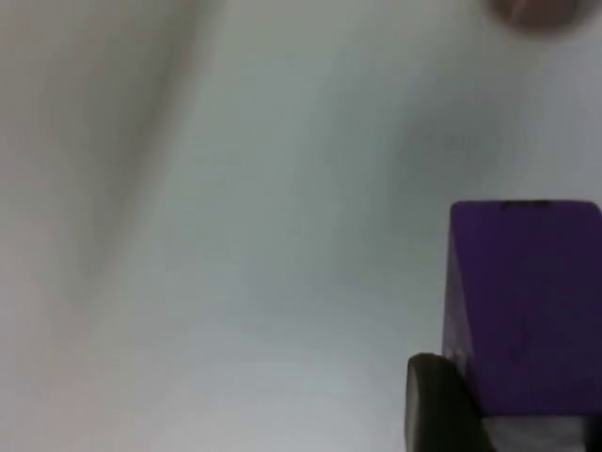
**Am I right that the point at (402,92) is closer to the camera than the purple triangular block near (523,300), or not?
A: Yes
B: No**
B

**Along the viewing direction, how far away is the point at (469,283)?
A: 11.3 cm
B: 21.2 cm
C: 74.4 cm
D: 39.7 cm**
A

**Give me the range from the camera to the point at (152,250).
A: 14.1 cm
B: 63.6 cm
C: 29.9 cm
D: 6.6 cm**
C

**Find the distance between the point at (134,36) and the camera.
A: 61.8 cm
B: 21.6 cm
C: 43.6 cm
D: 30.7 cm**
D

**Give me the depth of the point at (416,28).
A: 43.0 cm
B: 62.5 cm
C: 20.3 cm
D: 29.5 cm**
D

**depth from camera for the point at (473,159)
A: 14.9 cm
B: 110.1 cm
C: 56.5 cm
D: 29.0 cm**
D

**Let me know the depth of the point at (495,82).
A: 9.3 cm
B: 29.1 cm
C: 16.5 cm**
B

